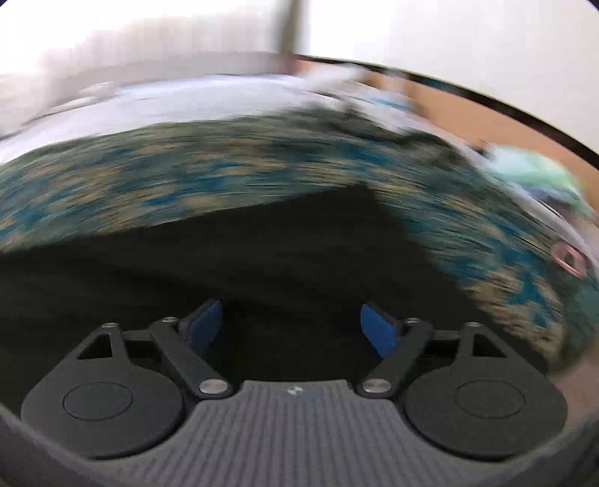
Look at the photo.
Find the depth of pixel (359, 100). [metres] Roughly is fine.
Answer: 0.69 m
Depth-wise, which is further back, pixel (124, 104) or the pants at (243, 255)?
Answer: pixel (124, 104)
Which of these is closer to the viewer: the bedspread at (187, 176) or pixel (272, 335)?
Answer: pixel (272, 335)
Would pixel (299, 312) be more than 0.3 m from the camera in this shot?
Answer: no
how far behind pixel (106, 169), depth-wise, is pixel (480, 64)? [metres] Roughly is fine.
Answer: 0.19 m
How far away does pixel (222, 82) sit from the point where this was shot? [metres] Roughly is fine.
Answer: 0.98 m
